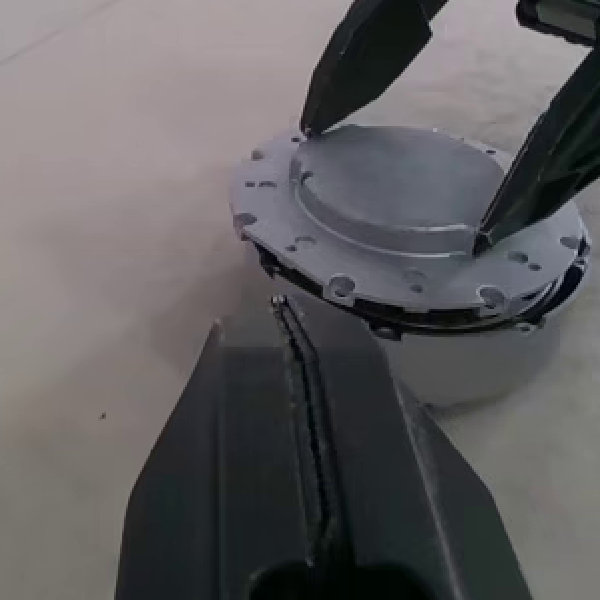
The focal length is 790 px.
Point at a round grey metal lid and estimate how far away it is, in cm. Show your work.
Position in the image: (365, 210)
Edge pixels: (234, 187), (578, 256)
Size in pixels = sqrt((578 - 234)^2 + (256 - 187)^2) = 351 px
Physical size ≈ 9.0 cm
Distance from the camera = focal length * physical size / size in pixels = 790 * 9.0 / 351 = 20.3 cm
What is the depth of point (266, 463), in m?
0.063
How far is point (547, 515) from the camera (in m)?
0.170
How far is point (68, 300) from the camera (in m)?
0.225
